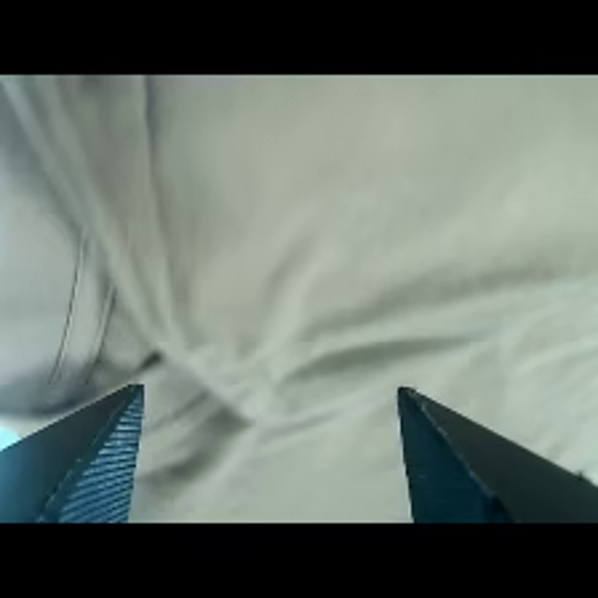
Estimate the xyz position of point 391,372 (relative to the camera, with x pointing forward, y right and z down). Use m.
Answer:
(0.254, 0.044, 0.025)

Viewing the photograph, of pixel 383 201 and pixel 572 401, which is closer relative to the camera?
pixel 383 201

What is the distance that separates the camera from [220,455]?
24.4 centimetres

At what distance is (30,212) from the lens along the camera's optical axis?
0.169 metres

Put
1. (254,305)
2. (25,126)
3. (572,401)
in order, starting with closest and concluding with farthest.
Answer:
(25,126), (254,305), (572,401)

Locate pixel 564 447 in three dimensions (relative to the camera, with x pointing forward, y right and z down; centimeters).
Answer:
(33.0, 14.7, 7.1)

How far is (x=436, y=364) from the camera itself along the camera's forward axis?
26.1 centimetres

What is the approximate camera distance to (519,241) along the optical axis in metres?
0.239

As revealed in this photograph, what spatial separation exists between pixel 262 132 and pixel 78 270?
65mm

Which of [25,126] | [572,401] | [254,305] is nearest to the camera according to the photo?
[25,126]

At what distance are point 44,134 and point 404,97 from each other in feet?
0.332

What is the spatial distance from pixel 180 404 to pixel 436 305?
0.102 meters

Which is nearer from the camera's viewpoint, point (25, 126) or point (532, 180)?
point (25, 126)

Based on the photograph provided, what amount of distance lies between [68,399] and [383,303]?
11.3 cm

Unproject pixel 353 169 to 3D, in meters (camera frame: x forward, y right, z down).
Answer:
(0.196, 0.023, -0.043)

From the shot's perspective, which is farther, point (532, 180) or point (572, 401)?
point (572, 401)

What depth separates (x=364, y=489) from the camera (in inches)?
11.36

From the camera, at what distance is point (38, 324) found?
7.40 inches

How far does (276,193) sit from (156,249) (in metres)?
0.039

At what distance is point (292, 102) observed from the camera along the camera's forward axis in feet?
0.582

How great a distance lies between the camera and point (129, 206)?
6.99 inches

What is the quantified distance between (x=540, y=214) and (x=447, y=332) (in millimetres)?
56

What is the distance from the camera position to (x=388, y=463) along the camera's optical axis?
284 mm
